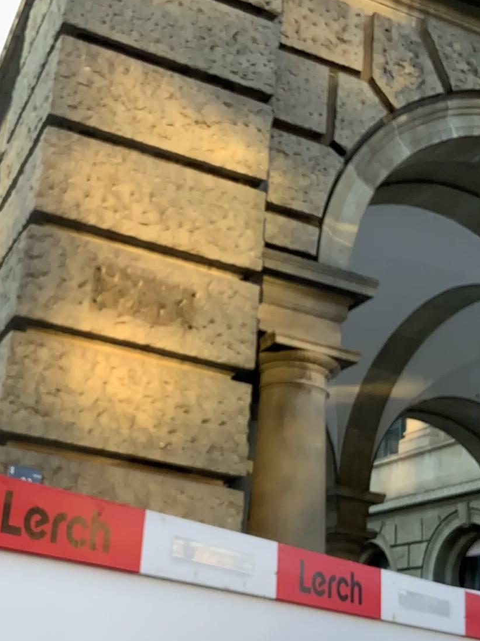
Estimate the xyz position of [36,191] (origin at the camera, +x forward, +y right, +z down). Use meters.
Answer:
(4.24, -0.92, -0.58)

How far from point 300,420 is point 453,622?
5.43ft

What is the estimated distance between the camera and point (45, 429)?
12.7 ft

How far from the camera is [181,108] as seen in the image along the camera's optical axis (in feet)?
15.4

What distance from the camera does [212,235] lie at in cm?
454

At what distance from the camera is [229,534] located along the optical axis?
8.06ft

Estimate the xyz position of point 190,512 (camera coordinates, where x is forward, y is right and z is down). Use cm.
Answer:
(408, -22, 84)

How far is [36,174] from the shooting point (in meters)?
4.29

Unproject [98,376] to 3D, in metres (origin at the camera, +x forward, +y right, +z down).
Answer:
(4.06, -0.62, 0.24)

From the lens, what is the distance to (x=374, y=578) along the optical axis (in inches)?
114

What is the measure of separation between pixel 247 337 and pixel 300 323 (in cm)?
55

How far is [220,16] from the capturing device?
16.5ft

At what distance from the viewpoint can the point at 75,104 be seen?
4450mm

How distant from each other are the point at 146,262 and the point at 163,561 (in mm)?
2274

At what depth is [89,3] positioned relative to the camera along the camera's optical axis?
4689 mm
